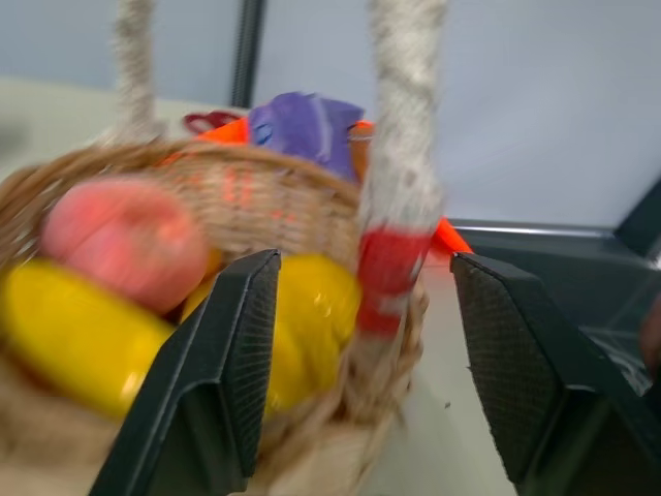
1. Would the gripper, opening to 5 inches, be wide enough for the peach?
(a) No (b) Yes
(b) Yes
2. To be placed on the peach, does the fruit at (84, 338) have to go down or up in the frame?
(a) down (b) up
(b) up
